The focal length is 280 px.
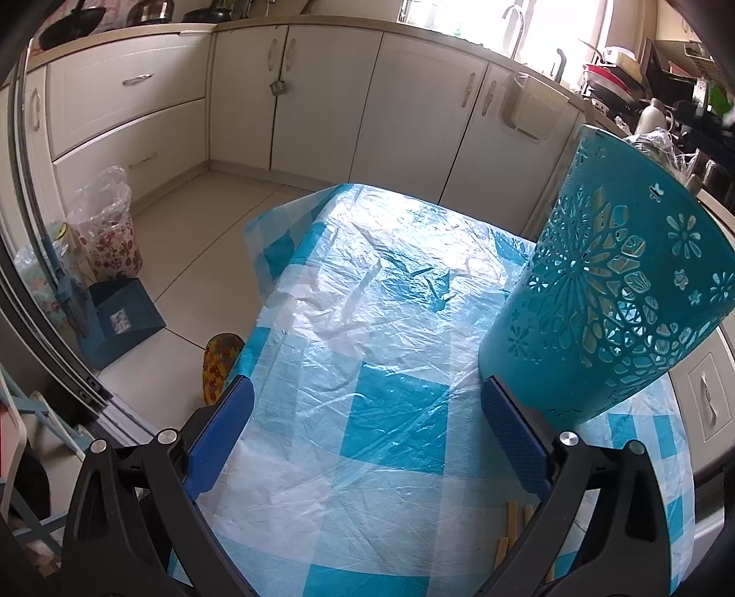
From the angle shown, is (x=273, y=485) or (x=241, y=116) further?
(x=241, y=116)

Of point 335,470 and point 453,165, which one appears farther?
point 453,165

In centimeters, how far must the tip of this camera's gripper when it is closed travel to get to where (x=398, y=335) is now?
4.9

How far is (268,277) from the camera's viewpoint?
1.240 ft

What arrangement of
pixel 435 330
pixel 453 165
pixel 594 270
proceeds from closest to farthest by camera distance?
pixel 594 270 < pixel 435 330 < pixel 453 165

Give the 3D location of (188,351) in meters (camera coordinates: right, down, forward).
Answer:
(-0.425, 0.127, 0.573)

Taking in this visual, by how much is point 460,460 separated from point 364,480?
2.07 inches

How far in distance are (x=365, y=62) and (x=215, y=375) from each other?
3.474ft

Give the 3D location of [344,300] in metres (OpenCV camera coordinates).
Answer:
(-0.014, 0.001, 0.180)

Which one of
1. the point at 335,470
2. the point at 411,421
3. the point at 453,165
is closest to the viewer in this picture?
the point at 335,470

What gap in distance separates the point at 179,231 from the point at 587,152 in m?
1.11

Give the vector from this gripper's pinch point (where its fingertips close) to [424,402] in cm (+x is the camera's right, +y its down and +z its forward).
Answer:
(3.2, 2.3, 1.5)

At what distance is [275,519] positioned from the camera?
0.286 ft

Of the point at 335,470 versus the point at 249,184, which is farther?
the point at 249,184

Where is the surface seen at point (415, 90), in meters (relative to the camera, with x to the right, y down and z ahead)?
(0.175, -0.730, 0.787)

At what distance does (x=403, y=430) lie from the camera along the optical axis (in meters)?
0.13

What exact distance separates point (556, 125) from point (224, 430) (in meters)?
1.17

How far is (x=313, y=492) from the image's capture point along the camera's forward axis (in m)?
0.10

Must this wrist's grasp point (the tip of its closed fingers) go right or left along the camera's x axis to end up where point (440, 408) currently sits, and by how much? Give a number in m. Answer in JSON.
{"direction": "right", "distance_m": 0.042}

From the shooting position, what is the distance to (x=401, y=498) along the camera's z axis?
0.11 metres

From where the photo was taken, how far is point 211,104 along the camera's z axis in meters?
0.93

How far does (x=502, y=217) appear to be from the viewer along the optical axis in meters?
1.03

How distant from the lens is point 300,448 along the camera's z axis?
0.11 meters

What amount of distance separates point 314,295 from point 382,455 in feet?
0.34

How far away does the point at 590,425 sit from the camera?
6.02 inches

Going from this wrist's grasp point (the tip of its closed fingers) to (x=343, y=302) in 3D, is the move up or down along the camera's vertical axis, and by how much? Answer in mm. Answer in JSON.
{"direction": "up", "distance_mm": 32}

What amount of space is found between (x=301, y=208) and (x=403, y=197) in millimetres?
138
